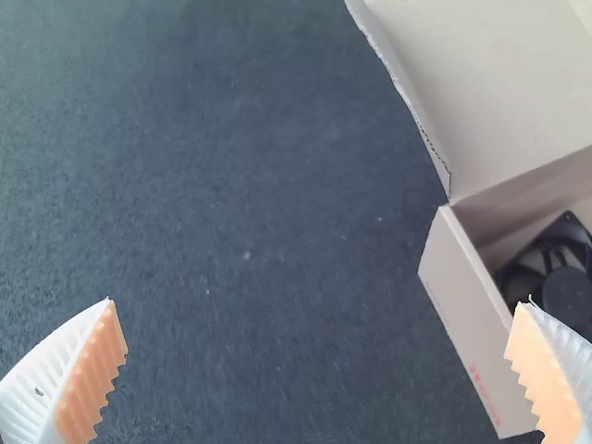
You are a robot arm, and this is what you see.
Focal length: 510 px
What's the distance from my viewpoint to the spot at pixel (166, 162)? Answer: The camera is 0.382m from the spot at pixel (166, 162).
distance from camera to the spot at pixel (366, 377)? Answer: Estimated at 0.302m.
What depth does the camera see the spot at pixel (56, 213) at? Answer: Its depth is about 0.365m.
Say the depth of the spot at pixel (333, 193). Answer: The depth is 0.363m.
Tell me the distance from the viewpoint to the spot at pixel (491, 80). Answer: The depth is 0.269m.
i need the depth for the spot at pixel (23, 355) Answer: It's about 0.309m away.
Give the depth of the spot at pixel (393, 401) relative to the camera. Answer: I'd estimate 0.293m.
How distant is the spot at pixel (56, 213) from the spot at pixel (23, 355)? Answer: Best guess: 0.122m.
